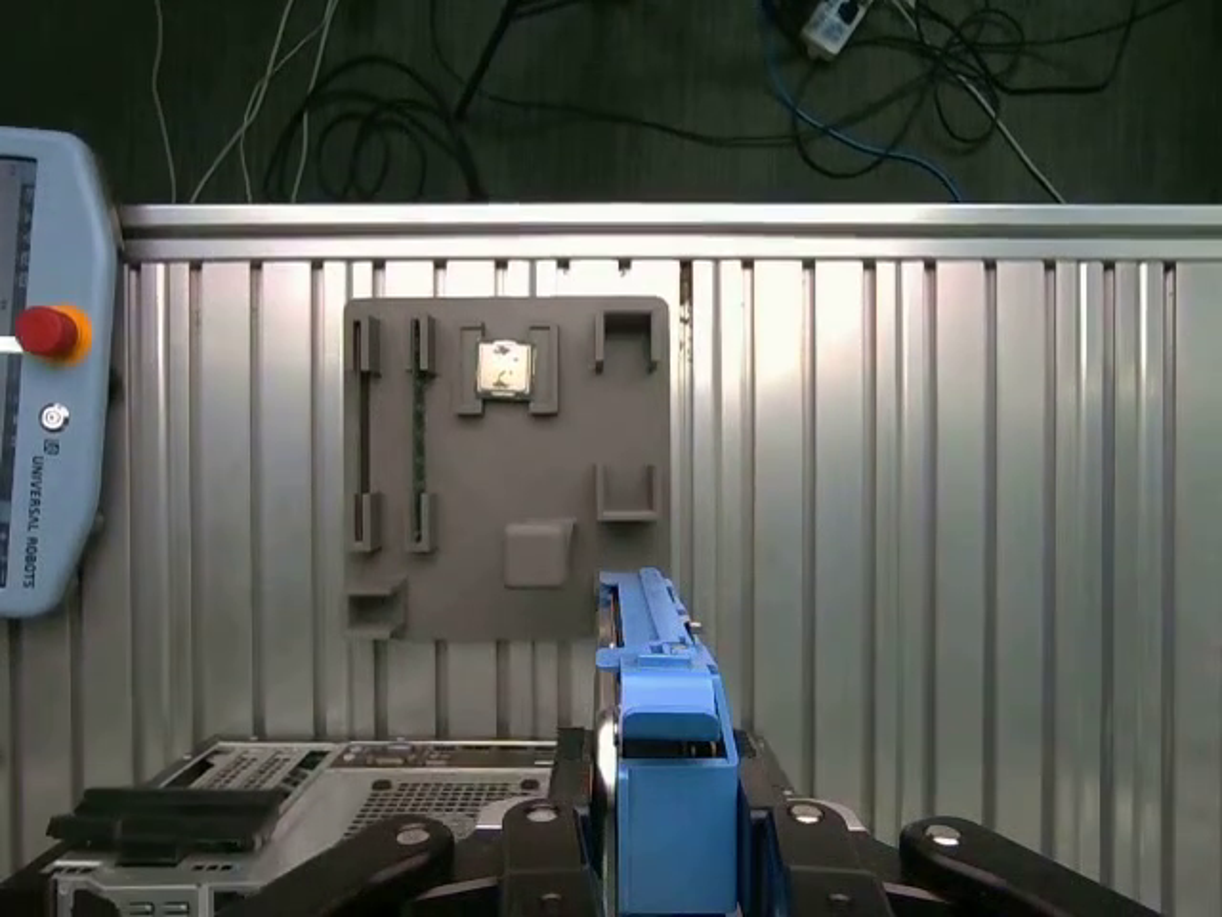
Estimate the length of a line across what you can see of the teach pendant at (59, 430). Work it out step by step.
Real size ≈ 28.7 cm
Endpoints: (59, 132), (59, 604)
Size in pixels = 604 − 132 = 472 px
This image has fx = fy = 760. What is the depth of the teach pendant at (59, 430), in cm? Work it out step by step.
Distance from the camera = focal length × real size / size in pixels = 760 × 28.7 / 472 = 46.2 cm
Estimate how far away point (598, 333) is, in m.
0.455
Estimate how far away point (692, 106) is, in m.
1.333
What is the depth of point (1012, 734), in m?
0.493
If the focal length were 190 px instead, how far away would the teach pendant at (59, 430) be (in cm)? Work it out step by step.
Distance from the camera = focal length × real size / size in pixels = 190 × 28.7 / 472 = 11.6 cm
